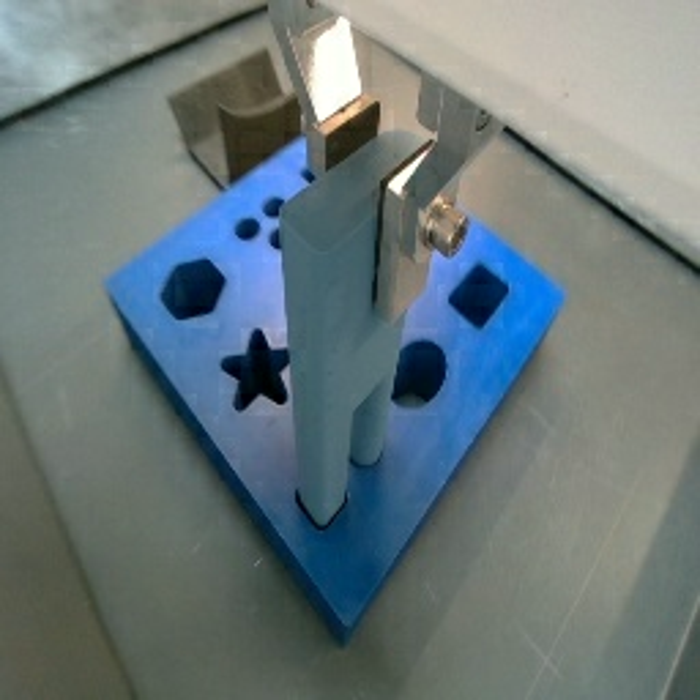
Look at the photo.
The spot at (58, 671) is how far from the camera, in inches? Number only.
8.2
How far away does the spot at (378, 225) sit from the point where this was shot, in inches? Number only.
4.9
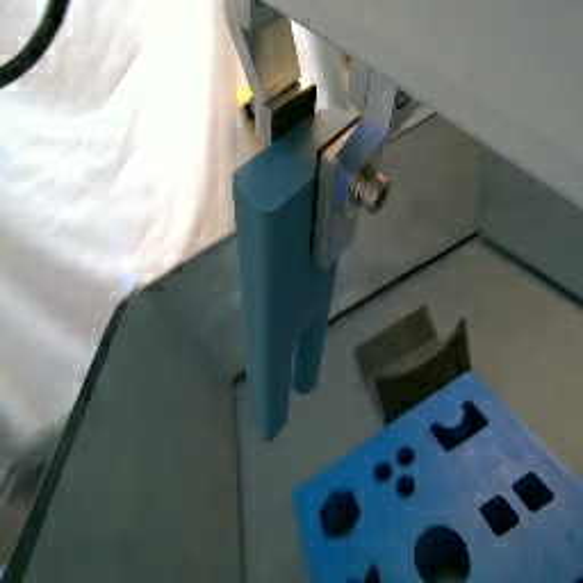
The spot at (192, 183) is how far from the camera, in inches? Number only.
29.1
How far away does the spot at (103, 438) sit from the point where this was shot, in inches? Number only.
17.0
